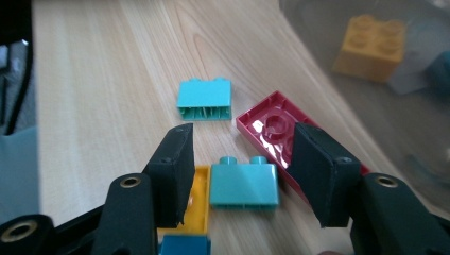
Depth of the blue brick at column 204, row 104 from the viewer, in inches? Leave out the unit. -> 5.2
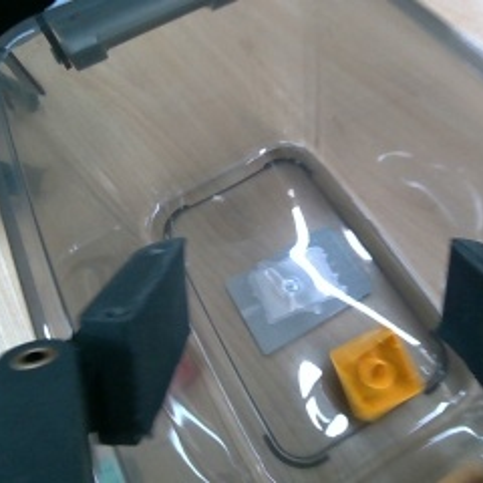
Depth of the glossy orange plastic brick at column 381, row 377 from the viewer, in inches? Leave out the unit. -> 8.6
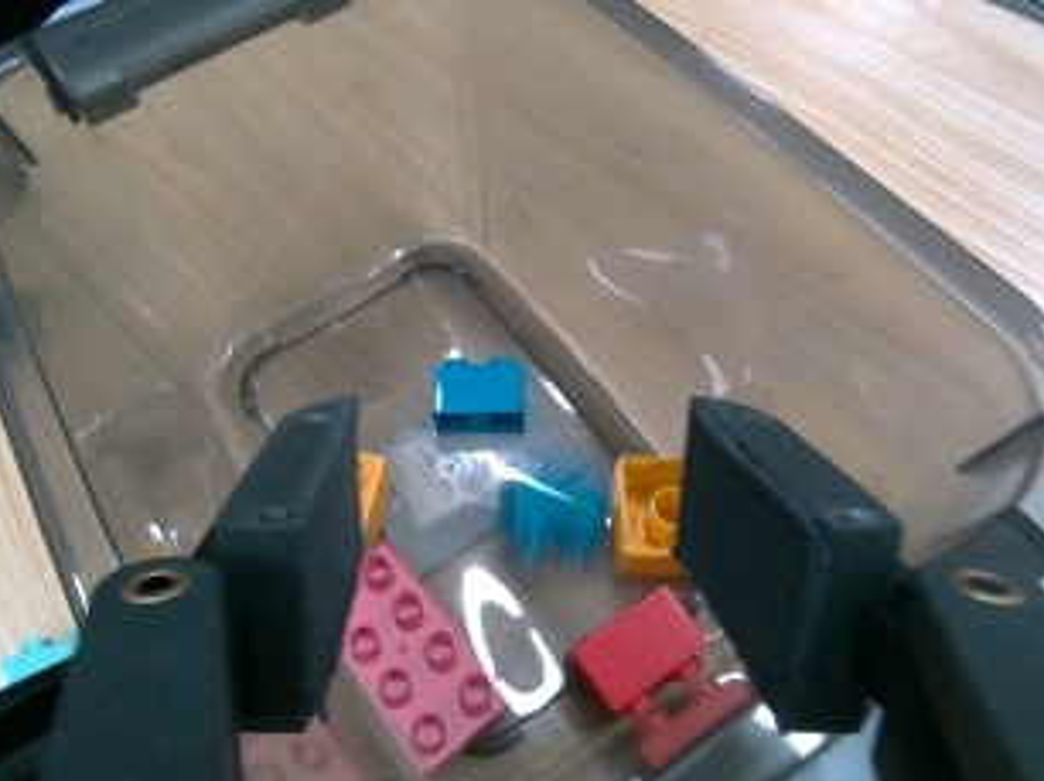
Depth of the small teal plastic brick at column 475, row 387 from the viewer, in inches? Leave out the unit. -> 10.2
